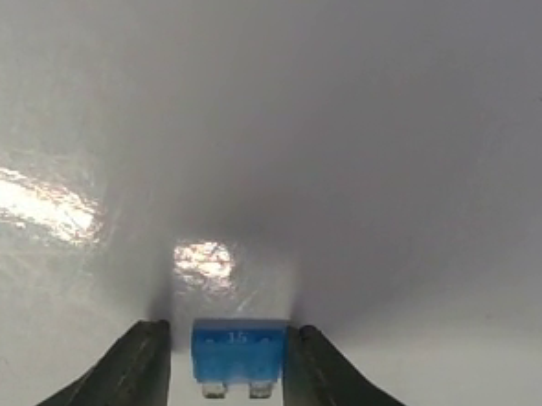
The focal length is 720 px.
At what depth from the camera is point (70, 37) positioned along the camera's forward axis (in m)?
0.12

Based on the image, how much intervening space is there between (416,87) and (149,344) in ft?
0.21

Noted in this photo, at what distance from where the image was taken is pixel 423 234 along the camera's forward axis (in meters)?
0.14

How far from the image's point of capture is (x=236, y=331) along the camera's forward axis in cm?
14.8

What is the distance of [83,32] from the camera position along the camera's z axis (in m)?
0.12

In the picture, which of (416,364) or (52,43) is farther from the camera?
(416,364)

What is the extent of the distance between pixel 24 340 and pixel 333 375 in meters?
0.07

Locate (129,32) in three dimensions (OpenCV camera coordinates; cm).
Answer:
(-2.3, -2.8, 11.8)

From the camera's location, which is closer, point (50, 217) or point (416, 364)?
point (50, 217)

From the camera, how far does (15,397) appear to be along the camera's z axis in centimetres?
15.6

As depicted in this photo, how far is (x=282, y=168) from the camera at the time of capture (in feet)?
0.43

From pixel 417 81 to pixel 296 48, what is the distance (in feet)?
0.07

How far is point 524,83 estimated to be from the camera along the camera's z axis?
0.411 ft

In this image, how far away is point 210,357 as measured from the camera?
14.8cm

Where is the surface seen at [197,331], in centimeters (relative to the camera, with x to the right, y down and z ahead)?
(-1.5, 2.7, 14.8)

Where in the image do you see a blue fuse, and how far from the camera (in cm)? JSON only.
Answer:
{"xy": [239, 349], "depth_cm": 14.7}

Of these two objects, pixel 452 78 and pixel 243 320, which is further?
pixel 243 320

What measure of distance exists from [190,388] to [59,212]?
51mm
